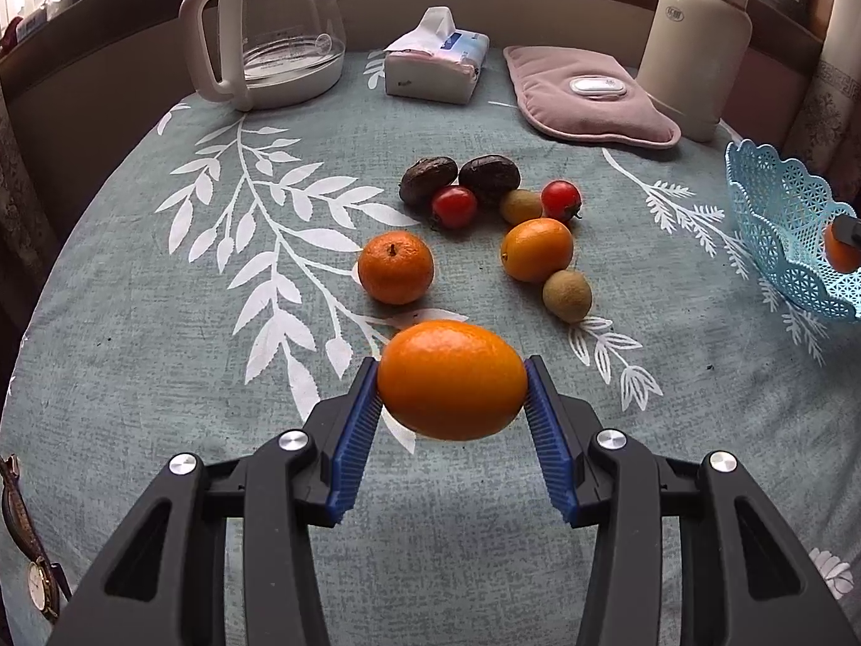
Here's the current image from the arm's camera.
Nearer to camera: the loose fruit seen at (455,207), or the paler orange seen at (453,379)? The paler orange.
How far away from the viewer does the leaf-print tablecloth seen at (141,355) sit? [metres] Approx. 0.165 metres.
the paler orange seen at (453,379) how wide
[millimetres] Approx. 42 millimetres.
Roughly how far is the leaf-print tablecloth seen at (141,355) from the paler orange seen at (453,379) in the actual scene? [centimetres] Approx. 19.2 centimetres.
